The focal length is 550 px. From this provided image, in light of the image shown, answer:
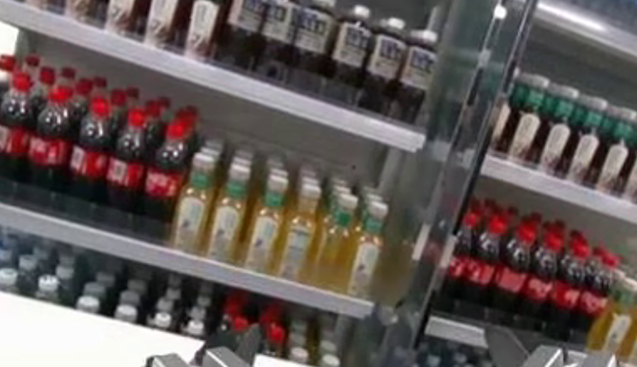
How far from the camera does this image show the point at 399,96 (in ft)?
3.76

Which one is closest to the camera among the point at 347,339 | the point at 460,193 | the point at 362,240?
the point at 460,193

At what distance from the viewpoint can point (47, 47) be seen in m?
1.32

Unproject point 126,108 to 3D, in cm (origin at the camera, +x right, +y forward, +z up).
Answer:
(-39.5, 116.3, 15.4)

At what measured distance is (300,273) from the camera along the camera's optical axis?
3.709 ft

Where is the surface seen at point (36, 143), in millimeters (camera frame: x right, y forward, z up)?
(-516, 1033, 73)

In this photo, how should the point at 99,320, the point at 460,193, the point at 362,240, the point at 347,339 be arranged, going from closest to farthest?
the point at 99,320 < the point at 460,193 < the point at 362,240 < the point at 347,339

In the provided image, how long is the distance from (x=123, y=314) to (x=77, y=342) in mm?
611

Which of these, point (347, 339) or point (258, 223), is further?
point (347, 339)

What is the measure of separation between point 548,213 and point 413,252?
2.174 ft

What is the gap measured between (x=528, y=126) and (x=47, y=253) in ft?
3.48

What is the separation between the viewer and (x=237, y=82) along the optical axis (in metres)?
1.05

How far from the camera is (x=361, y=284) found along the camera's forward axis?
1.14 meters

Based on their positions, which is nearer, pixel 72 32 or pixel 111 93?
pixel 72 32

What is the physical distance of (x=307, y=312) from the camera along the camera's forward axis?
1330 millimetres

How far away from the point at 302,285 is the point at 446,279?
0.31m

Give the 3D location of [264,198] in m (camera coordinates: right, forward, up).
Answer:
(-0.107, 1.106, -0.031)

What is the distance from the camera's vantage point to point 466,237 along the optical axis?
3.806 ft

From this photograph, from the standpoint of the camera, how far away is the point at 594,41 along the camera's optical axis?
1.19 m

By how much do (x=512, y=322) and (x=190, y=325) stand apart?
27.44 inches

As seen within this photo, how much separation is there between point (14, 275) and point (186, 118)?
0.48m

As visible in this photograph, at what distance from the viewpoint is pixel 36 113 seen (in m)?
1.04
